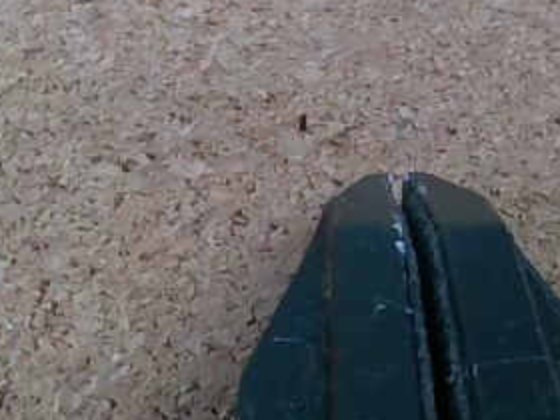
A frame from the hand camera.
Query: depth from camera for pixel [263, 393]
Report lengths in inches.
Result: Approximately 2.7 in.
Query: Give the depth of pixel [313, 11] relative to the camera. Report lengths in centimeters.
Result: The depth is 13.2 cm.
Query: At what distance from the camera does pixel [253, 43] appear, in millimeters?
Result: About 127 mm.
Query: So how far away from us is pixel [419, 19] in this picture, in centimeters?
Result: 13.1 cm, roughly.
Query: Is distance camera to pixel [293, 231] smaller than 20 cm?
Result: yes
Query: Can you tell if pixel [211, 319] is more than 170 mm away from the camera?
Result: no
